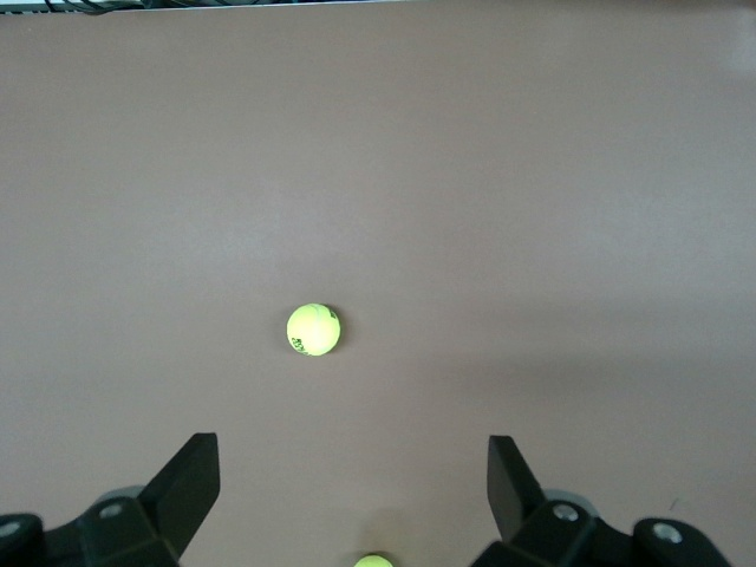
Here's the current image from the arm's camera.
Does the TCP fall short of the tennis ball at pixel (313,330) after 20 cm along its heading?
yes

Is the tennis ball at pixel (313,330) sitting left or right of the fingertips?
left

